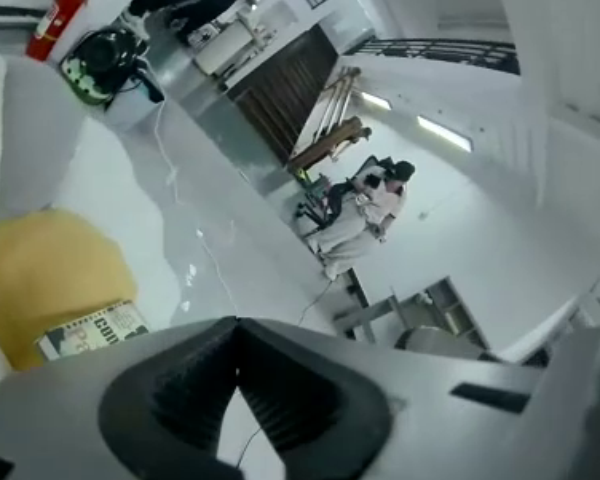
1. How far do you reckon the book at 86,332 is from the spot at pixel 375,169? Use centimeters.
245 centimeters
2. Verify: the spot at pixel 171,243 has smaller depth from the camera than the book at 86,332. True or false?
False
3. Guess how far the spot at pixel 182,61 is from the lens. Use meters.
2.01 meters
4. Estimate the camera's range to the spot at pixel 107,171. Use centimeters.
52 centimeters
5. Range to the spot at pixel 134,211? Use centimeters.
61 centimeters
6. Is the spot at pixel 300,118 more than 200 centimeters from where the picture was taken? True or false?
True
